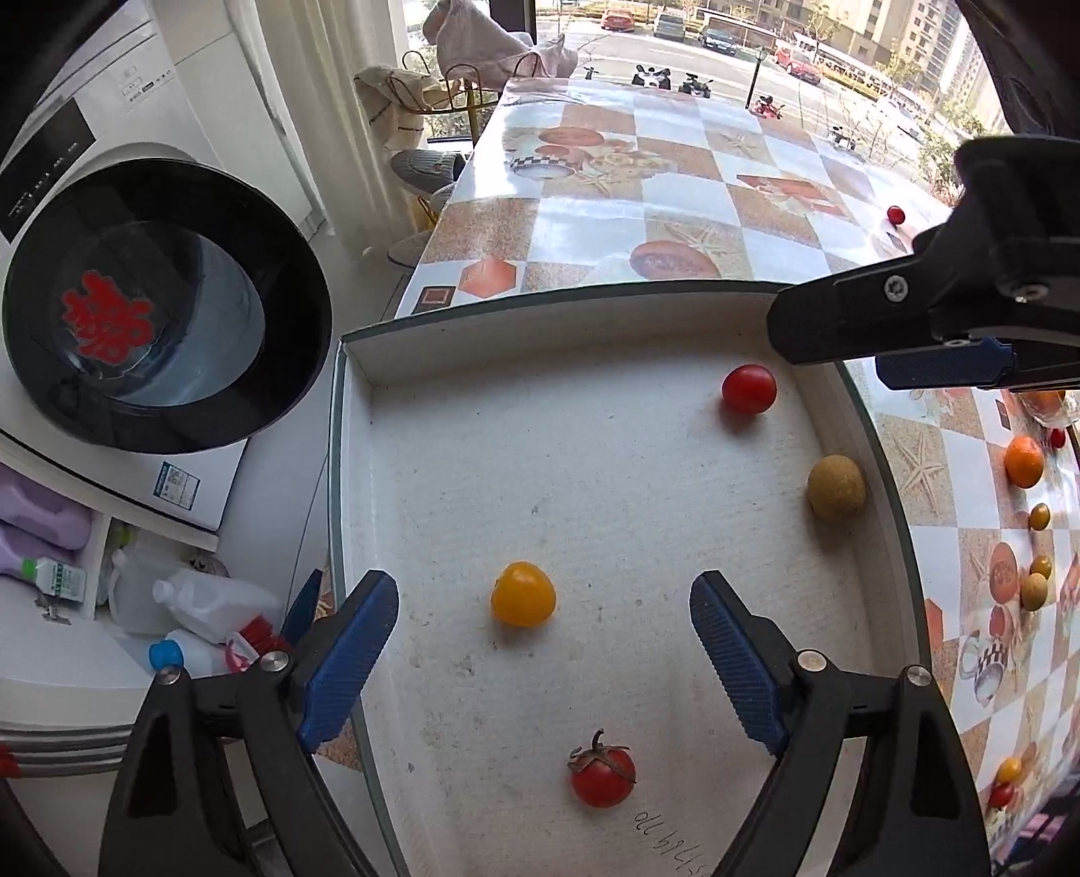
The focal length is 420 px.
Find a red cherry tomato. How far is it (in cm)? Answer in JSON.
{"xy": [601, 772], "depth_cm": 10.5}
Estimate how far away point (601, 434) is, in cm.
16.7
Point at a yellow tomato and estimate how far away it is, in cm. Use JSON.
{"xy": [523, 598], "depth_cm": 12.9}
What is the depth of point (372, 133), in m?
0.57
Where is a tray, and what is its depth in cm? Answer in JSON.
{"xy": [557, 430], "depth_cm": 16.8}
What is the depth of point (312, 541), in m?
0.70
